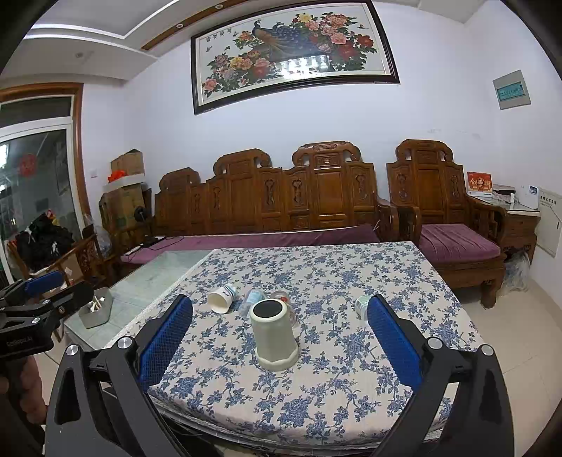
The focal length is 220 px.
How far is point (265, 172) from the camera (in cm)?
168.4
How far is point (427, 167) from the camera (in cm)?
131.1
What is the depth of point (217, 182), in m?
1.811
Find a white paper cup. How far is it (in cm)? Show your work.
Position in the image: (219, 298)
Edges: (217, 288), (228, 309)
Span in the image = sqrt((228 - 217)**2 + (309 - 288)**2) = 24 px
True span ~ 6.6 cm
Distance = focal length * true span / span in the image = 220 * 6.6 / 24 = 60.5 cm
